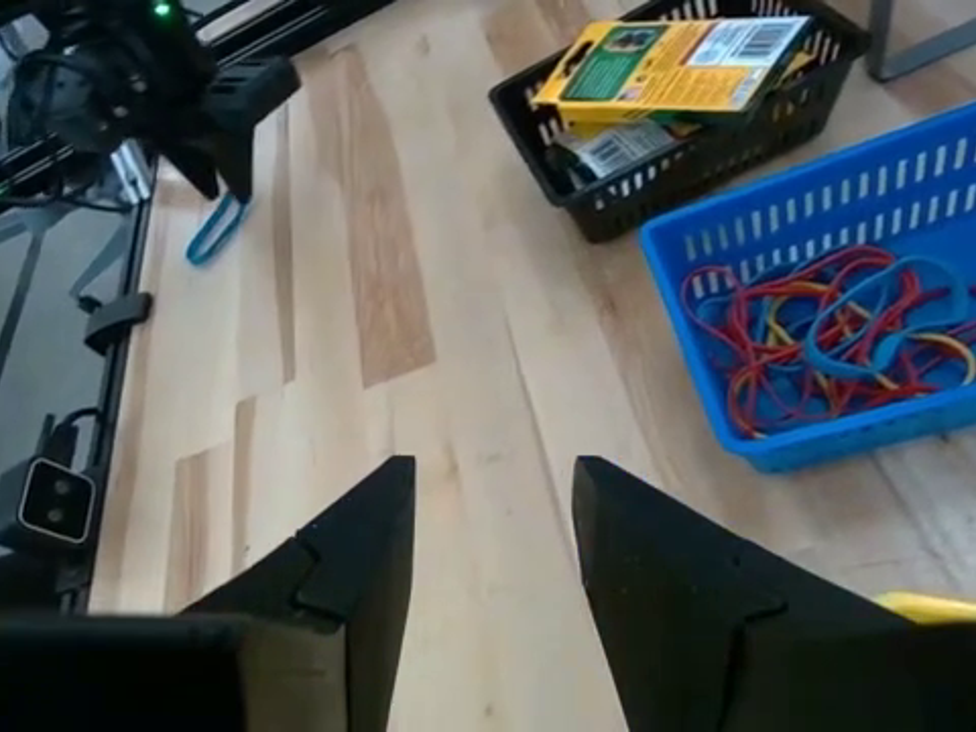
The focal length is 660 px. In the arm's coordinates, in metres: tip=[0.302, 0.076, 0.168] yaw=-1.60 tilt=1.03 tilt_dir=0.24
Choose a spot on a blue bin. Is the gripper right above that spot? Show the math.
Blue bin: pixel (956, 192)
Spot straight below the gripper: (655, 675)
Error right in the picture: about 0.157 m
Error up in the picture: about 0.171 m
Picture right, in the arm's axes = (cos(yaw), sin(yaw)) = (cos(-1.60), sin(-1.60)) = (-0.029, -1.000)
Picture up, in the arm's axes = (-sin(yaw), cos(yaw)) = (1.000, -0.029)
Move = error right * picture right + error up * picture up = 0.157 * (-0.029, -1.000) + 0.171 * (1.000, -0.029) = (0.166, -0.162) m
Goal = tip + move = (0.302, 0.076) + (0.166, -0.162) = (0.468, -0.086) m
Distance to move = sqrt(0.166^2 + (-0.162)^2) = 0.232 m
Lined up (within 0.02 m)? 0.232 >= 0.02, so no
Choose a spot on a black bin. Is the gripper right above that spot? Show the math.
Black bin: pixel (608, 204)
Spot straight below the gripper: (655, 675)
Error right in the picture: about 0.021 m (as if seen from straight overhead; perspective puts the point's pixel left of the landing spot)
Error up in the picture: about 0.210 m
Picture right, in the arm's axes = (cos(yaw), sin(yaw)) = (cos(-1.60), sin(-1.60)) = (-0.029, -1.000)
Picture up, in the arm's axes = (-sin(yaw), cos(yaw)) = (1.000, -0.029)
Move = error right * picture right + error up * picture up = 0.021 * (-0.029, -1.000) + 0.210 * (1.000, -0.029) = (0.209, -0.027) m
Goal = tip + move = (0.302, 0.076) + (0.209, -0.027) = (0.511, 0.049) m
Distance to move = sqrt(0.209^2 + (-0.027)^2) = 0.211 m
Lined up (within 0.02 m)? 0.211 >= 0.02, so no
